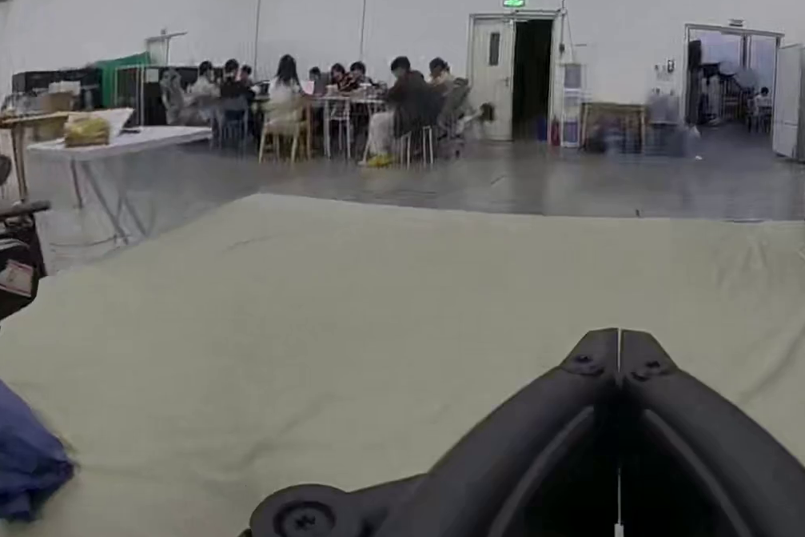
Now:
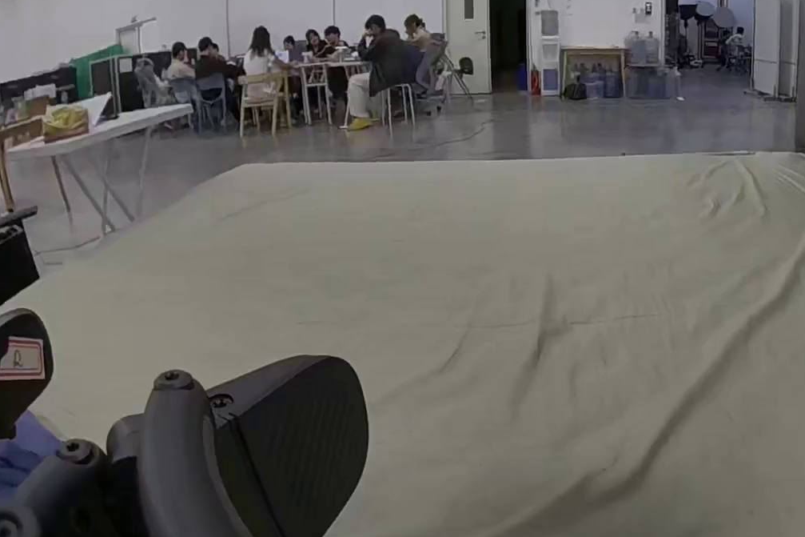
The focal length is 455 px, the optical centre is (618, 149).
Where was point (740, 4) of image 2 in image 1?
[762, 65]
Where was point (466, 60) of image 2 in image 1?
[488, 106]
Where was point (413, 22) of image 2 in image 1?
[438, 65]
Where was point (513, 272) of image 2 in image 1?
[513, 331]
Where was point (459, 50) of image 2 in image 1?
[481, 96]
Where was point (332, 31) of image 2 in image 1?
[357, 67]
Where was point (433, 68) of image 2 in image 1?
[455, 112]
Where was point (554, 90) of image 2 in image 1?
[573, 142]
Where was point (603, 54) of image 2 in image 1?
[623, 110]
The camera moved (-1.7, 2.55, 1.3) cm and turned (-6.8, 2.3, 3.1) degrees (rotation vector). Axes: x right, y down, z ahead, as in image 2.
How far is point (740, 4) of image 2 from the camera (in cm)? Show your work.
In image 1: (762, 65)
Lens distortion: small
With the camera's turn undone = (762, 65) rotated by (6.8, -2.3, -3.1) degrees = (740, 2)
Disparity in y = 2 − 4 = -2 px, too small to triangulate
Depth ≈ 780.9 cm
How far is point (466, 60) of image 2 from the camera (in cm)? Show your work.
In image 1: (488, 106)
Lens distortion: small
With the camera's turn undone = (488, 106) rotated by (6.8, -2.3, -3.1) degrees = (462, 58)
Disparity in x = 462 − 466 = -4 px, too small to triangulate
Depth ≈ 686.6 cm
